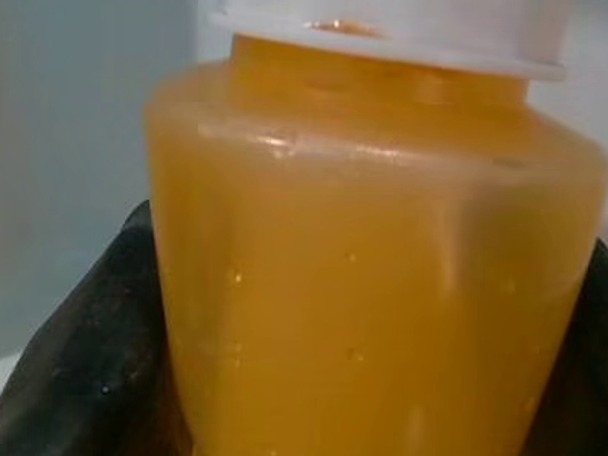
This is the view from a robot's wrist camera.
What's the distance to the spot at (104, 414) from the camera position? Roughly is fine.

6 cm

What's the distance to the spot at (174, 199) from the camera position? Roughly is fine.

6 cm

What's the distance to the spot at (200, 374) from the camera position? Roughly is fine.

6 cm

What's the distance to the spot at (166, 340) from the camera position? Roughly is fine.

6 cm

What's the distance to the spot at (418, 110) from the camera position? Roughly is fine.

6 cm

What's the distance to the spot at (560, 354) from the camera position? Roughly is fine.

7 cm

In this picture, how far from the camera is the spot at (139, 314)? Roughly is fine.

6 cm

dist the spot at (104, 414) to the spot at (174, 199)? Roughly is fine.

2 cm

